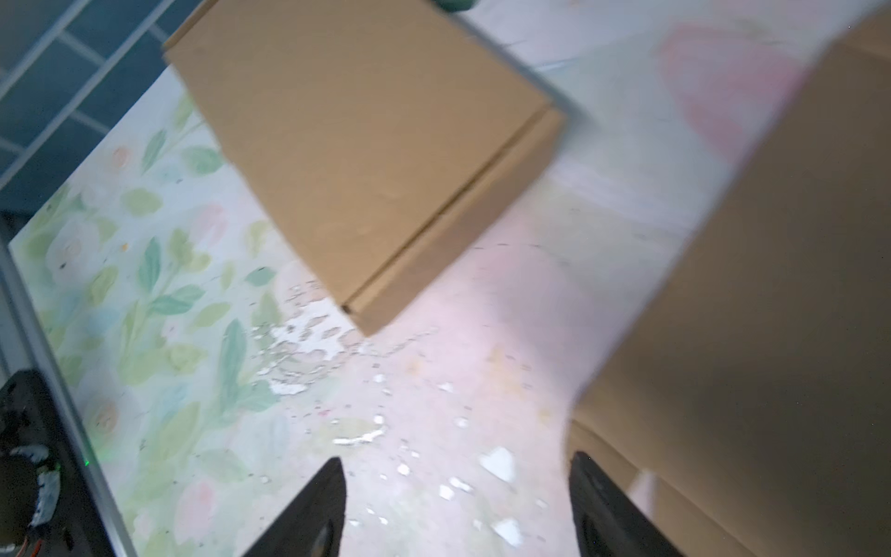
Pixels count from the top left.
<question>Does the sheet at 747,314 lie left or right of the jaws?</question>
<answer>right</answer>
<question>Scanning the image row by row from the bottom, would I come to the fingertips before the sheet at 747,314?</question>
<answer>yes</answer>
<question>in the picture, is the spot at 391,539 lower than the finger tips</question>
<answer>yes</answer>
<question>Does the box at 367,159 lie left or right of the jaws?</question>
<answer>left</answer>
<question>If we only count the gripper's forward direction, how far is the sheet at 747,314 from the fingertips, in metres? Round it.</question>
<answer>approx. 0.09 m</answer>
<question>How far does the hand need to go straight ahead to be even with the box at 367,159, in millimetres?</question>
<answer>approx. 145 mm</answer>
